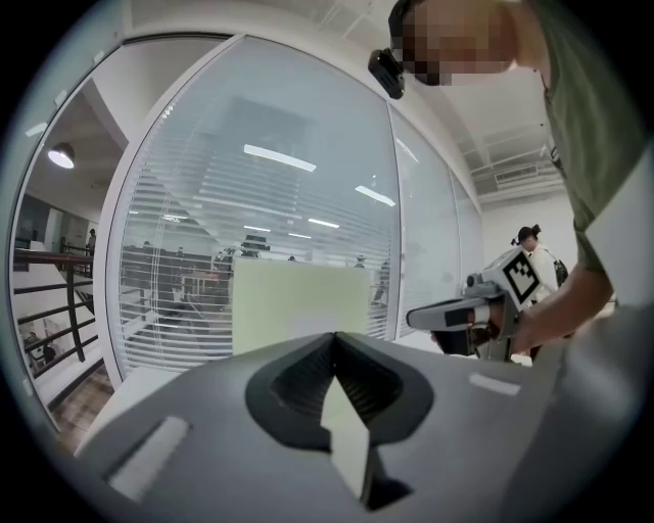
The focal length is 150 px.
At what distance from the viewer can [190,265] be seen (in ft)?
1.059

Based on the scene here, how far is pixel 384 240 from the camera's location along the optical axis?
2.172 feet

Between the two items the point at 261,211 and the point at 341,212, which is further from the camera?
the point at 341,212

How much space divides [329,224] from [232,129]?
465mm

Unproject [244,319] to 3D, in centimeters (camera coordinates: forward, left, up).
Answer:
(17.9, 10.8, -7.8)

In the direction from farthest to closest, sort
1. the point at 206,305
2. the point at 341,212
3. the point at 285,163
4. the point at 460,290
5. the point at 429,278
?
the point at 460,290 > the point at 429,278 > the point at 341,212 > the point at 285,163 > the point at 206,305

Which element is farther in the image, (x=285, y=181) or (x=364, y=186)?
(x=364, y=186)

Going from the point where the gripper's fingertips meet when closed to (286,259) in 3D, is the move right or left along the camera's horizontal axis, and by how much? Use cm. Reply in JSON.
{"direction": "left", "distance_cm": 13.3}

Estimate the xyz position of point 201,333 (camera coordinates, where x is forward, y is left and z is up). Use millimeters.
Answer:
(325, 343, -202)

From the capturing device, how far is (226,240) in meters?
0.372

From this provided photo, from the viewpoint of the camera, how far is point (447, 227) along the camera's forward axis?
1083 millimetres

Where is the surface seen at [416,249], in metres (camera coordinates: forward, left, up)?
(0.782, -0.490, 0.054)

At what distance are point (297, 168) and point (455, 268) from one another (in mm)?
1463

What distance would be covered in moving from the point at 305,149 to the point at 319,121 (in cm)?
19.4

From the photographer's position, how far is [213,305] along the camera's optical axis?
34.8 cm

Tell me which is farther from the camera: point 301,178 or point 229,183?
point 301,178

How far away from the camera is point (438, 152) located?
123.6cm

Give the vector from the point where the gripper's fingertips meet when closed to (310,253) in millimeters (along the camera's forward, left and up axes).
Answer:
(384, 65, 72)

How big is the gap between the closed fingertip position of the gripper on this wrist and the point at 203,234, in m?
0.426

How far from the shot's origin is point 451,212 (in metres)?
1.187

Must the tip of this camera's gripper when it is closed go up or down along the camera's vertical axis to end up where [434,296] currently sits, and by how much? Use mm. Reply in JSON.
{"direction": "down", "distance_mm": 196}

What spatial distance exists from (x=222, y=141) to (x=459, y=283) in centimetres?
190.7

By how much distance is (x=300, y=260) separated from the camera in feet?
1.569

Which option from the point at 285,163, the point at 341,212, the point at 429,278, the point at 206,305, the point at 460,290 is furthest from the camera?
the point at 460,290

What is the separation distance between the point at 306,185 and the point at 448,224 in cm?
126.3

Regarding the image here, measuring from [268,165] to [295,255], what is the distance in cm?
30.3

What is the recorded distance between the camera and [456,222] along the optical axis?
125.4 cm
